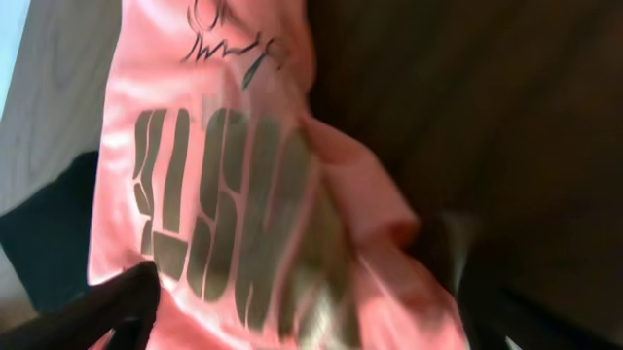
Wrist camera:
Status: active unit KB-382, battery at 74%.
How far into the scene is pixel column 237, row 330, counting from the camera? Use a full sentence. From the viewpoint of this photo, pixel column 237, row 330 is 9.5 centimetres away.
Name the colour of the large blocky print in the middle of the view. The blocky print is a dark olive or greyish brown.
If you stretched a string from pixel column 248, row 123 straight to pixel column 217, row 93, how long would it be? Use a full sentence. Pixel column 248, row 123 and pixel column 217, row 93 are 1.7 centimetres apart.
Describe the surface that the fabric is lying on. A dark brown surface
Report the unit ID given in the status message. KB-382
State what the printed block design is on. The printed block design is on the pink fabric.
Checking: how far is pixel column 229, row 181 from the crumpled pink garment near column 225, row 195? Use a full sentence. The actual distance between pixel column 229, row 181 and the crumpled pink garment near column 225, row 195 is close to 0.5 centimetres.
is pixel column 217, row 93 closer than 8 centimetres to the camera nope
